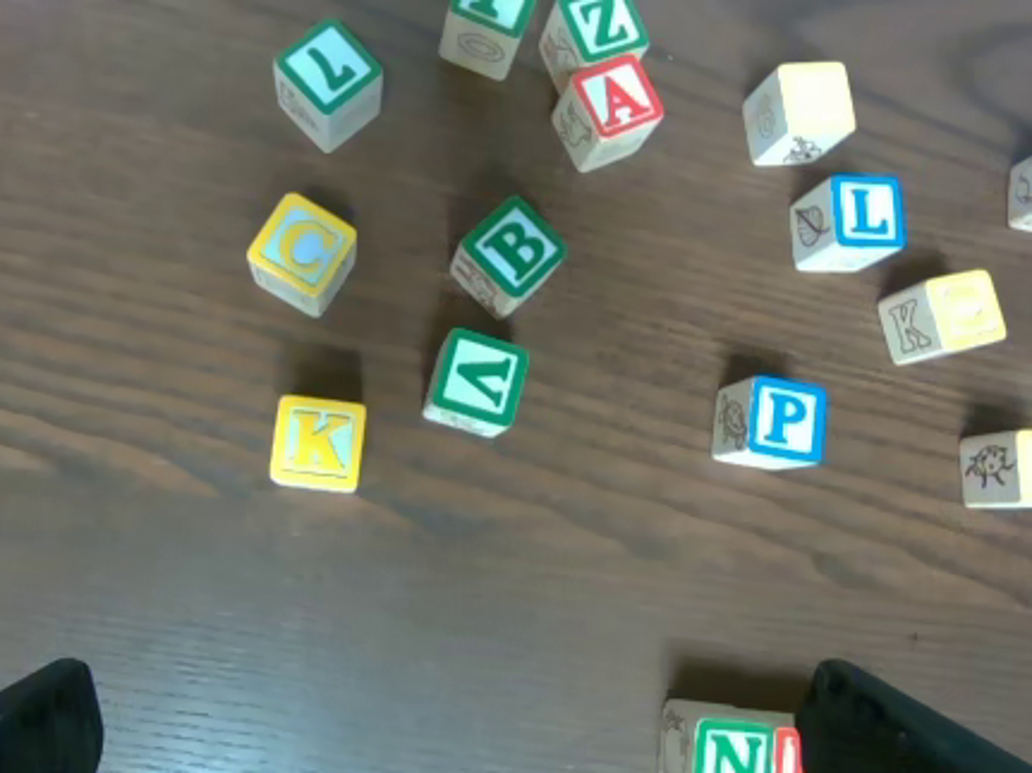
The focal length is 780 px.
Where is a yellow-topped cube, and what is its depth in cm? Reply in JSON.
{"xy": [319, 429], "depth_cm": 26.9}
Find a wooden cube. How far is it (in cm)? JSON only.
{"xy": [798, 111], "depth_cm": 31.0}
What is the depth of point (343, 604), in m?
0.293
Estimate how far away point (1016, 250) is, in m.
0.350
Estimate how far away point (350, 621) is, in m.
0.292
